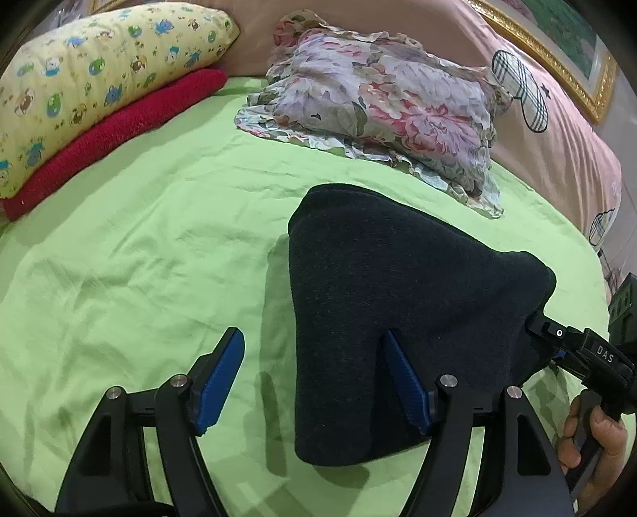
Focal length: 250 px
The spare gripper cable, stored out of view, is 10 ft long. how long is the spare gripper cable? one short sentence The spare gripper cable is 10 ft long.
distance camera the spot at (397, 302)
[inches] Answer in a sentence. The camera is separated from the spot at (397, 302) by 4.8 inches.
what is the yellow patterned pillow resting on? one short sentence The yellow patterned pillow is on top of a red pillow or cushion.
Which one's further back, the green bedsheet at (139, 258) or the floral pillow at (382, 107)? Answer in a sentence. Comparing the floral pillow at (382, 107) and the green bedsheet at (139, 258), the more distant object is the floral pillow.
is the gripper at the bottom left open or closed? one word Open
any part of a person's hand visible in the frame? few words Yes, at the right edge
